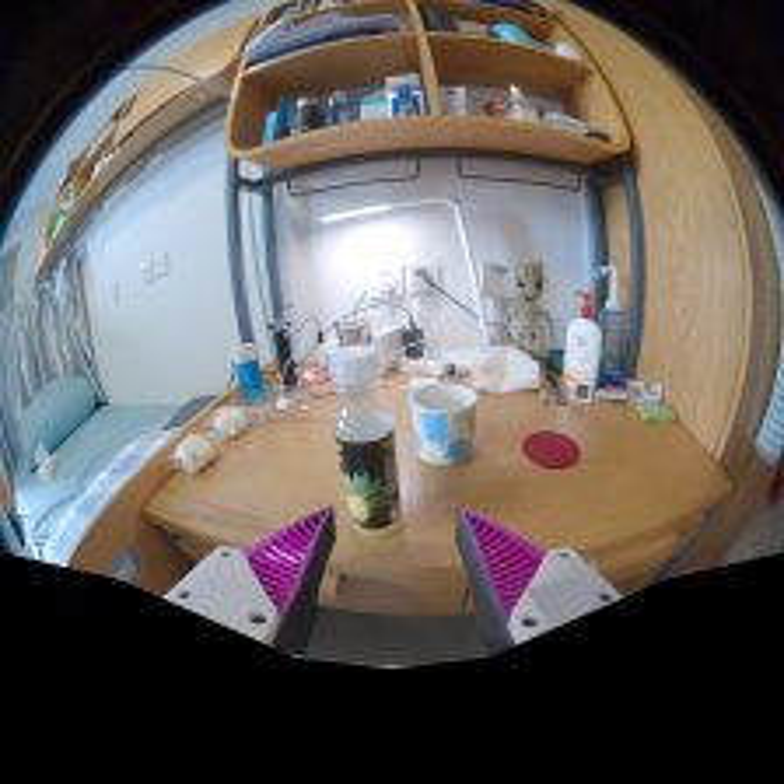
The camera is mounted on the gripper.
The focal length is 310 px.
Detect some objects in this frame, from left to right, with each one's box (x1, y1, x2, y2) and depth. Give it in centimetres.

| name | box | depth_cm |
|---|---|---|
| plastic bottle | [231, 343, 266, 402] | 55.5 |
| plastic bottle | [329, 346, 399, 536] | 23.1 |
| white power strip | [399, 357, 448, 378] | 69.4 |
| blue and white mug | [410, 385, 476, 466] | 35.2 |
| white tissue pack | [472, 346, 539, 392] | 57.0 |
| wooden figurine | [504, 259, 553, 360] | 58.3 |
| red round coaster | [522, 430, 581, 469] | 40.3 |
| plastic bottle | [564, 290, 602, 402] | 50.1 |
| plastic bottle | [595, 266, 626, 374] | 56.3 |

